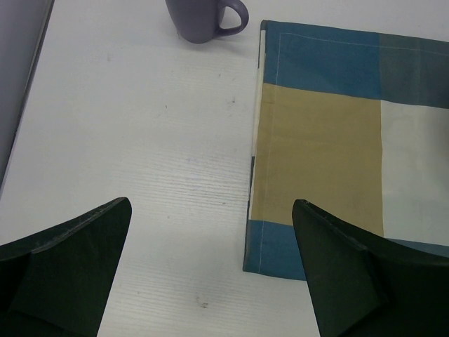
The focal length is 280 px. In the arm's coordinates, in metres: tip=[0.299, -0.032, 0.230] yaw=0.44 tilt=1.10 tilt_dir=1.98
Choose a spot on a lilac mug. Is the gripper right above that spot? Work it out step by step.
Lilac mug: pixel (197, 19)
Where the gripper would land: (208, 220)
Error right in the image ≈ -0.019 m
Error up in the image ≈ 0.242 m
Image right, in the arm's axes = (cos(yaw), sin(yaw)) = (cos(0.44), sin(0.44)) = (0.905, 0.426)
Image up, in the arm's axes = (-sin(yaw), cos(yaw)) = (-0.426, 0.905)
Move = error right · image right + error up · image up = -0.019 · (0.905, 0.426) + 0.242 · (-0.426, 0.905) = (-0.120, 0.211) m
Target = tip + move = (0.299, -0.032) + (-0.120, 0.211) = (0.179, 0.179) m
Length of the move = √((-0.120)² + 0.211²) = 0.243 m
Lined up (within 0.02 m)? 0.243 ≥ 0.02, so no
